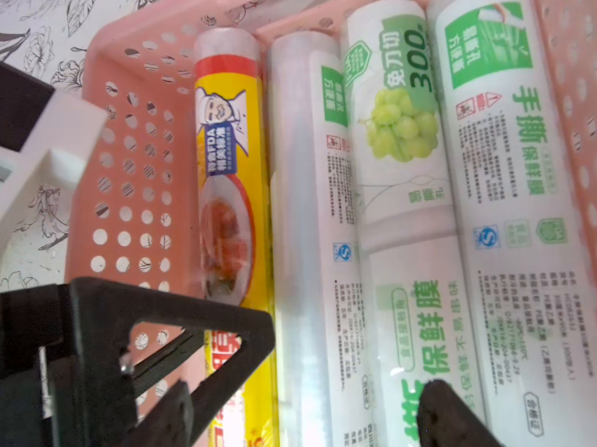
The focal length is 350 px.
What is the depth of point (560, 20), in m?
0.14
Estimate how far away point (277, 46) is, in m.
0.21
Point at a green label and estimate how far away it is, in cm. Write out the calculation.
Location: (485, 35)
Edge pixels: (477, 9), (494, 72)
Size in pixels = √((494 − 477)² + (72 − 9)²) = 65 px
True size ≈ 3.0 cm
Distance = focal length × true size ÷ size in pixels = 350 × 3.0 ÷ 65 = 16.2 cm
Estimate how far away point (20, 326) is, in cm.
9.5
